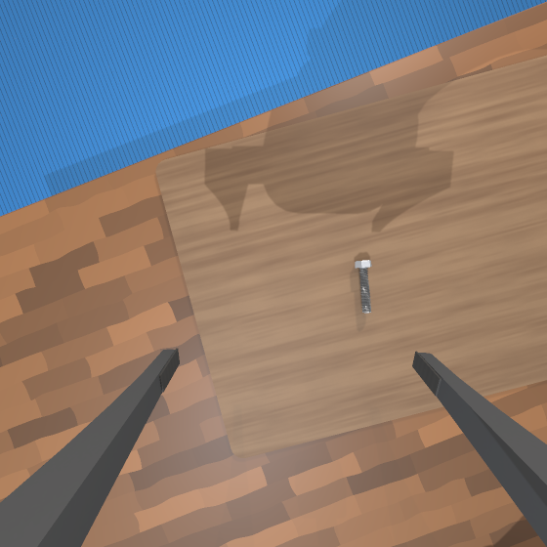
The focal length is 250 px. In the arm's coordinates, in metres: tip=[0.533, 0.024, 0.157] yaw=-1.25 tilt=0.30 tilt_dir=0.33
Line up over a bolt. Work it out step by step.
Bolt: at (364, 284)
Where the gripper would land: (285, 312)
Gap right in the picture ≈ 0.068 m
Gap up in the picture ≈ 0.027 m
Picture right, in the arm's axes = (cos(yaw), sin(yaw)) = (cos(-1.25), sin(-1.25)) = (0.315, -0.949)
Picture up, in the arm's axes = (-sin(yaw), cos(yaw)) = (0.949, 0.315)
Move = gap right × picture right + gap up × picture up = 0.068 × (0.315, -0.949) + 0.027 × (0.949, 0.315) = (0.047, -0.056) m
New position = tip + move = (0.533, 0.024) + (0.047, -0.056) = (0.580, -0.032) m
Distance to move = √(0.047² + (-0.056)²) = 0.073 m
Lined up before moving (within 0.02 m)? 0.073 ≥ 0.02, so no
